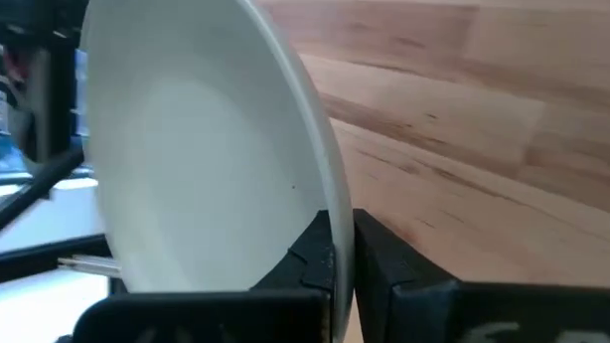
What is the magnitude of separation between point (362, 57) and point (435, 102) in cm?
6.7

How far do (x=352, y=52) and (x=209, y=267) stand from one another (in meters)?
0.18

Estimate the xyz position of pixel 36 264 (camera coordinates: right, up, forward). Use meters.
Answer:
(-0.400, -0.139, 0.482)

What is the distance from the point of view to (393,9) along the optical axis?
0.22 m

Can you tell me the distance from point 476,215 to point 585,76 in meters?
0.09

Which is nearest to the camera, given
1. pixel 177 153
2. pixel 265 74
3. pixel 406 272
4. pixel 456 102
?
pixel 406 272

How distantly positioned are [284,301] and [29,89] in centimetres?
99.6

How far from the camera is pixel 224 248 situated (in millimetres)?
163

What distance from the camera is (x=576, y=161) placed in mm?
159

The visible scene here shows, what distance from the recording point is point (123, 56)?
17.1cm

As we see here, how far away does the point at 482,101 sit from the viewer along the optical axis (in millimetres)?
186

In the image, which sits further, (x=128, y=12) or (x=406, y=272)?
(x=128, y=12)

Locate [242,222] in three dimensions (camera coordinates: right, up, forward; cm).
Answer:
(-2.9, -2.4, 15.2)

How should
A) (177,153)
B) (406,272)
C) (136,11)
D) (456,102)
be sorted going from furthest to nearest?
(456,102), (177,153), (136,11), (406,272)

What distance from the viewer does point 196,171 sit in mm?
169

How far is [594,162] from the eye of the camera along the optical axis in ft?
0.51

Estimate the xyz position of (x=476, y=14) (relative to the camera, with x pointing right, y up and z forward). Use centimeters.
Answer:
(10.0, 9.2, 18.4)

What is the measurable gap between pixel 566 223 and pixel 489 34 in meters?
0.11

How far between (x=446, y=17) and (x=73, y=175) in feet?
1.81

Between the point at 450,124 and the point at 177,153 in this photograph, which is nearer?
the point at 177,153

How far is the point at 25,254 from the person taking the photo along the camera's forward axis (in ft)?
1.54

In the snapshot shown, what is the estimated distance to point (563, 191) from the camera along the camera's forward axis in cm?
16.4

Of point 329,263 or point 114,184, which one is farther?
point 114,184
